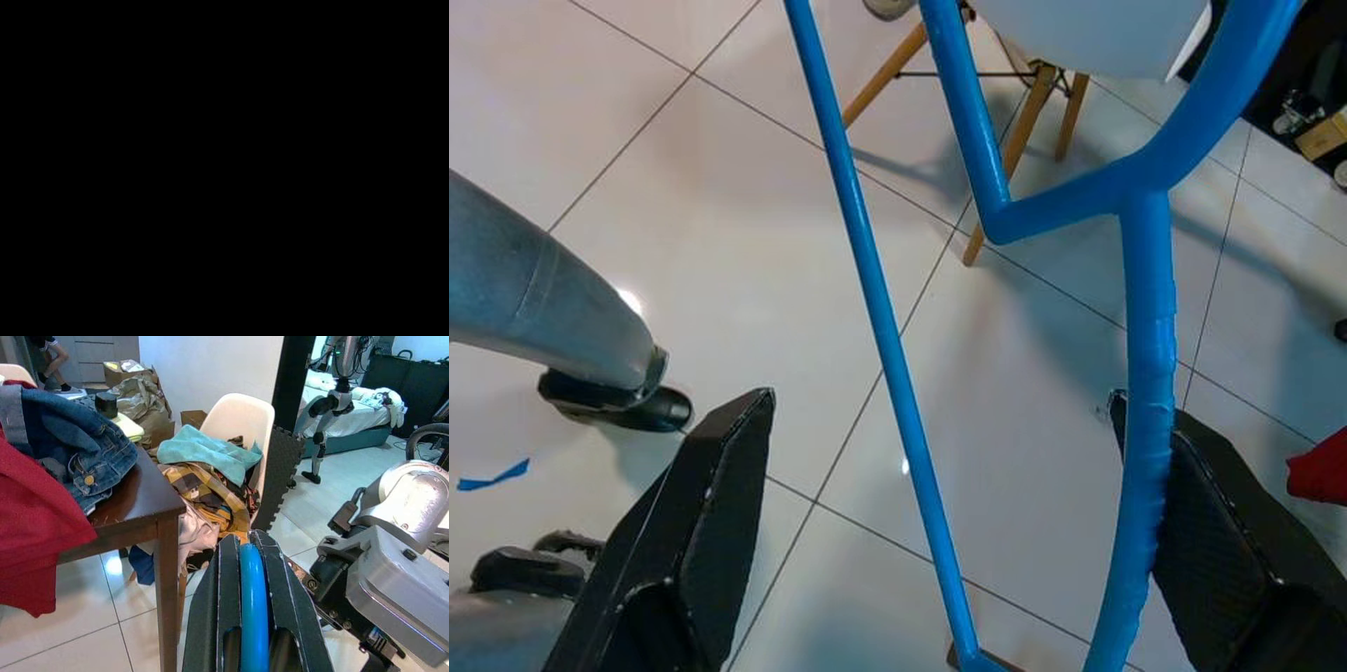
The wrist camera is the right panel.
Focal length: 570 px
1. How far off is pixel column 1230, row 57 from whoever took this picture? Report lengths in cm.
7.0 cm.
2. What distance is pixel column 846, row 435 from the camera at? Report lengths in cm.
84.9 cm.
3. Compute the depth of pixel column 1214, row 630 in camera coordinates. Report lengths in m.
0.075 m.
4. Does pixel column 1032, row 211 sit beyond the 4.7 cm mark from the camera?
Yep.
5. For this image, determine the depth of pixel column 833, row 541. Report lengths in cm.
81.0 cm.
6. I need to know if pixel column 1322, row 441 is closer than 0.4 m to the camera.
Nope.
